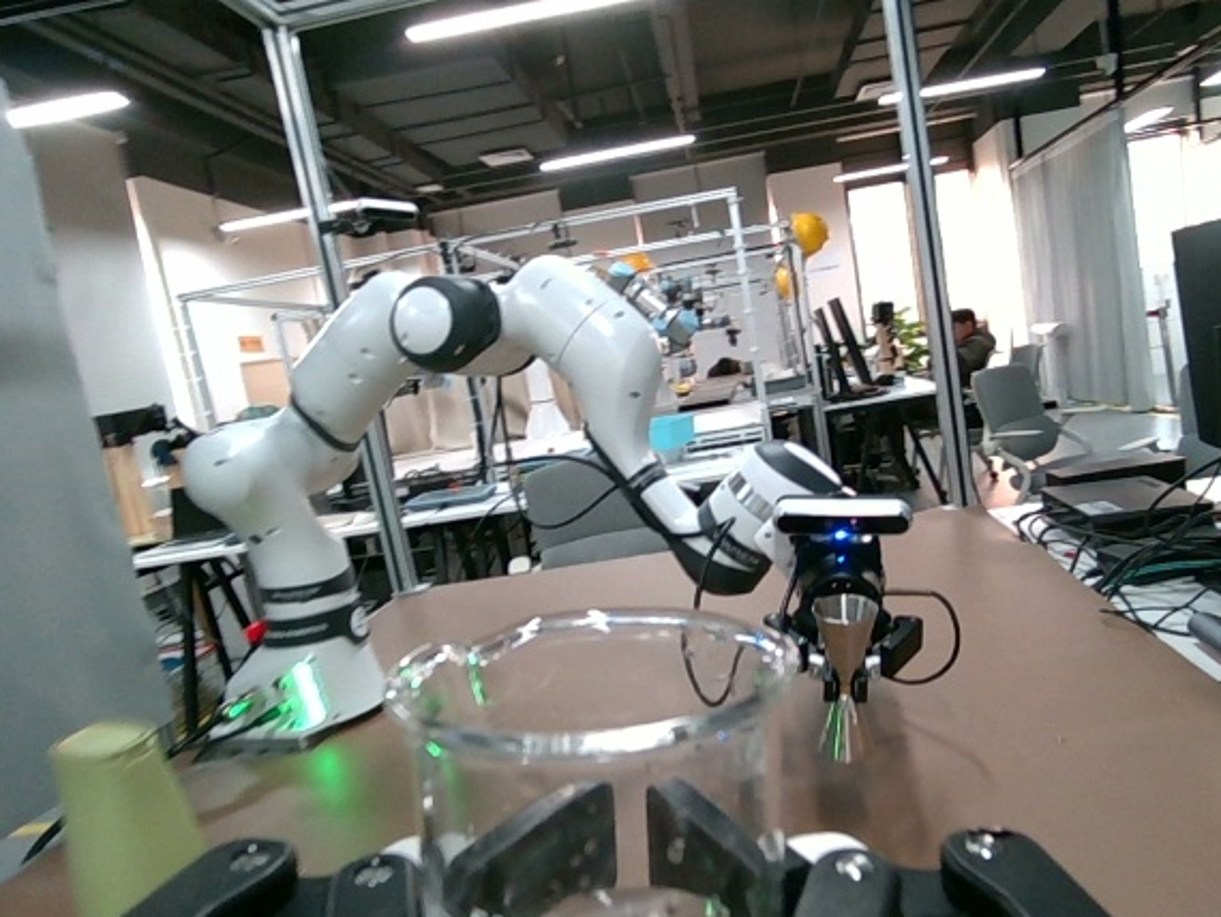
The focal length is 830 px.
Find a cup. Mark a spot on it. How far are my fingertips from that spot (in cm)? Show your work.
Where the fingertips would meet: pixel (635, 787), depth ≈ 16.4 cm
Cup: pixel (603, 840), depth ≈ 9.4 cm
Forward = object depth - fingertip depth = 9.4 - 16.4 = -7.0 cm
Right of the fingertips ≈ 0.1 cm
Down from the fingertips ≈ -1.9 cm
Total distance = √(forward² + right² + down²) = √((-7.0)² + 0.1² + (-1.9)²) = 7.3 cm
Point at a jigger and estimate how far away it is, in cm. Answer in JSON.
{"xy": [845, 615], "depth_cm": 70.2}
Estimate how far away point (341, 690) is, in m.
1.041
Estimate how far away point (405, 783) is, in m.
0.873
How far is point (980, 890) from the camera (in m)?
0.096
